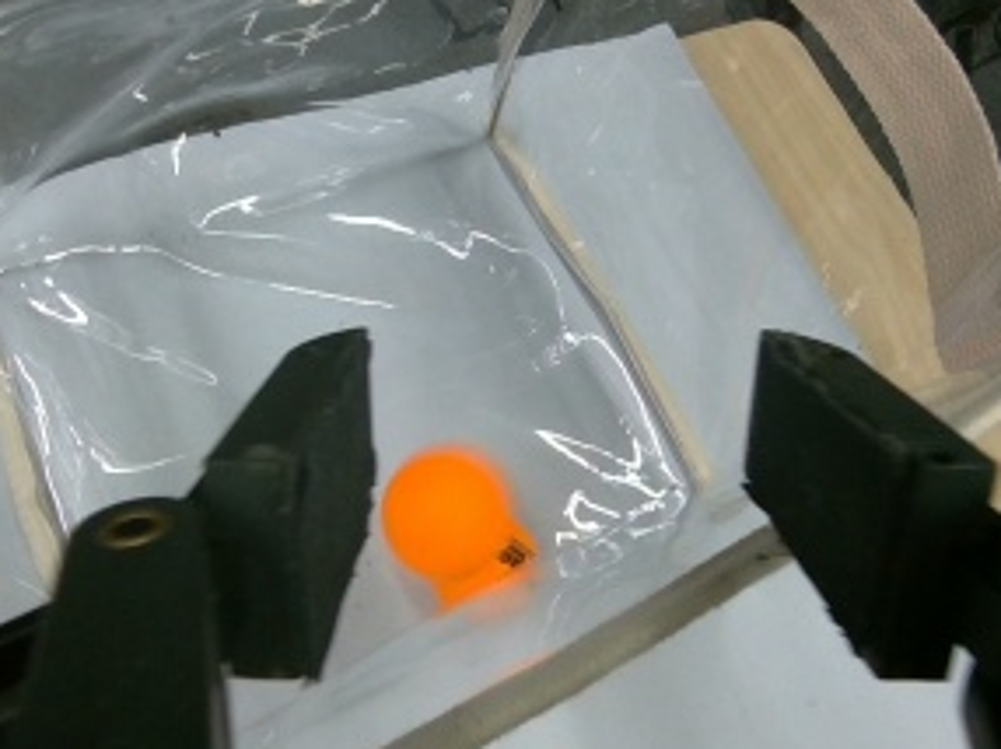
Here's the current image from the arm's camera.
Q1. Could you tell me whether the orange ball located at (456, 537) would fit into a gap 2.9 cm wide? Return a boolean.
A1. False

